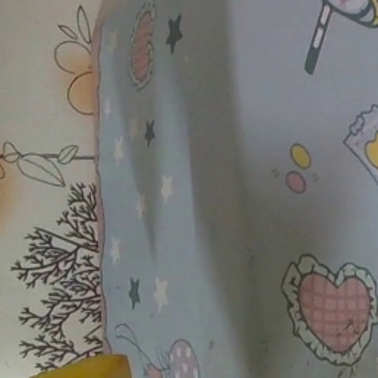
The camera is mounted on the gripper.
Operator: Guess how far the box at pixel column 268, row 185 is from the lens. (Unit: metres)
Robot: 0.084 metres.
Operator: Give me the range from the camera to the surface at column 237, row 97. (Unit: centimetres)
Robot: 8.3 centimetres.
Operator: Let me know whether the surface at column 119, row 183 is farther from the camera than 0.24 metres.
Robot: No.
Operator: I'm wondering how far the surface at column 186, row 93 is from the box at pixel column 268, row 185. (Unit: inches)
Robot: 1.0 inches.
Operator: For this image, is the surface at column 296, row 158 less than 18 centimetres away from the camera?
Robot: Yes.
